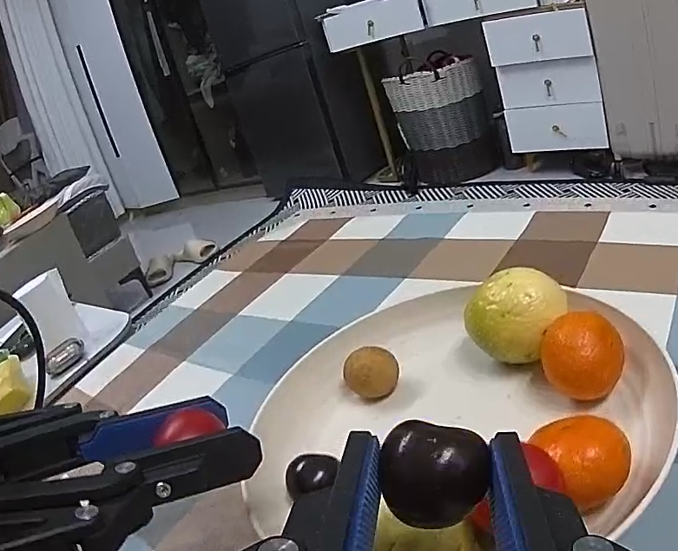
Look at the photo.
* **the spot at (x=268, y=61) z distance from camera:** 2.1 m
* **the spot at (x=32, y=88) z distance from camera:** 3.0 m
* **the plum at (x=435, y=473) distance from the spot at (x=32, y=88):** 3.9 m
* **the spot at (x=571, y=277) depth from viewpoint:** 0.3 m
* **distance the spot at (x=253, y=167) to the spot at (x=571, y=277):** 2.5 m
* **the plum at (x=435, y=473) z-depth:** 0.1 m
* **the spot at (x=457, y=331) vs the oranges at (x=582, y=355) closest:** the oranges at (x=582, y=355)
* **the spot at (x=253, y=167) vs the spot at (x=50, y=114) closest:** the spot at (x=253, y=167)
